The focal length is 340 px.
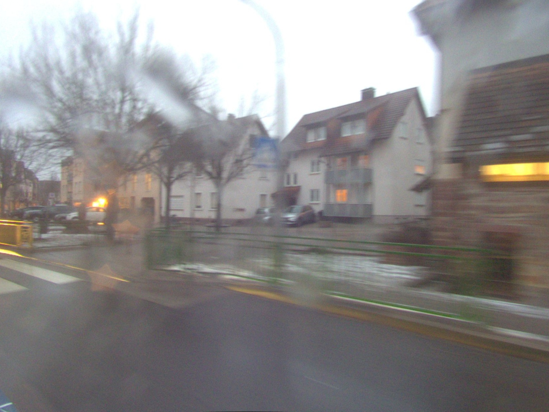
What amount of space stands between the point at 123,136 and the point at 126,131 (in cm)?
31

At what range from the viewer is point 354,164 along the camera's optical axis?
2928 cm

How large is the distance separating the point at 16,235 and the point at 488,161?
15057mm

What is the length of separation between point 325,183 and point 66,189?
47.0 m

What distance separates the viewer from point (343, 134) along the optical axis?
30.3 m

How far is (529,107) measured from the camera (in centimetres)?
786

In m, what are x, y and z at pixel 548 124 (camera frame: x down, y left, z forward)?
(-1.58, -5.41, 7.22)

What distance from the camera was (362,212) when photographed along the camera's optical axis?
27295 millimetres

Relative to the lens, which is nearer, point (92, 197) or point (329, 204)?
point (329, 204)

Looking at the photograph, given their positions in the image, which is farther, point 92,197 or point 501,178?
point 92,197

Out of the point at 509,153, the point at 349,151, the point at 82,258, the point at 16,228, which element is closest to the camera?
the point at 509,153

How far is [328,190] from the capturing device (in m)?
31.0

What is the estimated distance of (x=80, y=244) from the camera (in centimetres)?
1242

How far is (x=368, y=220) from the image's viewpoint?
28.3 m

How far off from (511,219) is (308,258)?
14.8ft

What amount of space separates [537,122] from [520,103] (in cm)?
96

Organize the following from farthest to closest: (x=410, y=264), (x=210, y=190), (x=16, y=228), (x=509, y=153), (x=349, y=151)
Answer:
(x=210, y=190)
(x=349, y=151)
(x=16, y=228)
(x=410, y=264)
(x=509, y=153)

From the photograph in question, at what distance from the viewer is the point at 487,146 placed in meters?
7.39

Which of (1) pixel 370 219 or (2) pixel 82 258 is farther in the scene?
(1) pixel 370 219

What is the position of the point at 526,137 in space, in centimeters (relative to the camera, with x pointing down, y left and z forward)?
(-132, -499, 719)

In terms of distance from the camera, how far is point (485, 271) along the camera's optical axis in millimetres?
7477

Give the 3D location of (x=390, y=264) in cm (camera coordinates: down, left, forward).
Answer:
(141, -286, 869)

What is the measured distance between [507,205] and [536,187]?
549 millimetres
